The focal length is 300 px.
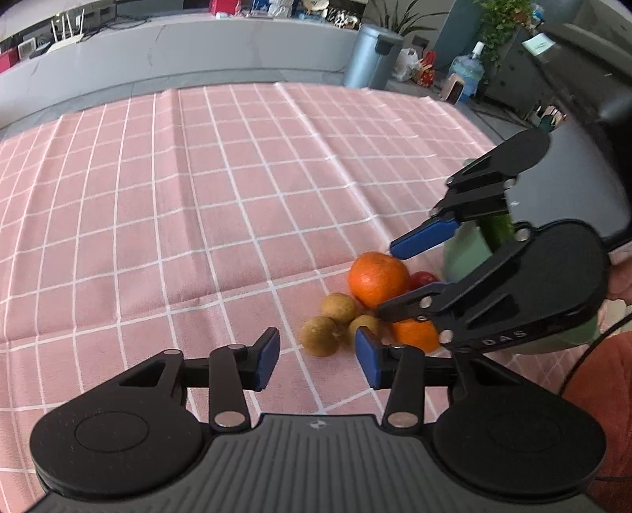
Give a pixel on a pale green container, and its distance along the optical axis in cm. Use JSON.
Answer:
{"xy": [466, 253], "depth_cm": 19.8}

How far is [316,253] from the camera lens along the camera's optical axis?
243 mm

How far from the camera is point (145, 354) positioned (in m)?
0.164

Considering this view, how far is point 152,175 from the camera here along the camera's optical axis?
247mm

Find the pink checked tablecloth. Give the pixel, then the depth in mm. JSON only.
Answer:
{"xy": [197, 197], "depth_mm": 245}

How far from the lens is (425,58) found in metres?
1.736

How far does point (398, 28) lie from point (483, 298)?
201.1cm

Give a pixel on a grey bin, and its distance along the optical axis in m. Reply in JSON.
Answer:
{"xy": [371, 55], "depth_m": 1.193}

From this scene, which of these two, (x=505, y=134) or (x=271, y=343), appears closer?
(x=271, y=343)

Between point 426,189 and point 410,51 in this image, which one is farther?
point 410,51

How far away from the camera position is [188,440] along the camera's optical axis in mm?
46

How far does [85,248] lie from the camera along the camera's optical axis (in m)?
0.188

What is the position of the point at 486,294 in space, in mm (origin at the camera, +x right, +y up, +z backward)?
(78, -15, -120)

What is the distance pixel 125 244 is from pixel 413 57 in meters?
2.132

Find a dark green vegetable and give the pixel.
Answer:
(498, 231)

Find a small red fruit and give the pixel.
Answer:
[422, 279]

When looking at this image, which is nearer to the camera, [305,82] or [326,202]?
[326,202]

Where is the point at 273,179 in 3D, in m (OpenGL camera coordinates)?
(-0.043, 0.083, -0.280)

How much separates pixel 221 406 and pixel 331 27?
5.879 ft

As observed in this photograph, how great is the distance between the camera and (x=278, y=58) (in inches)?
51.95

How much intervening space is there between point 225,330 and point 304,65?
5.583 ft

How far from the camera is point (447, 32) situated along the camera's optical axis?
64.63 inches
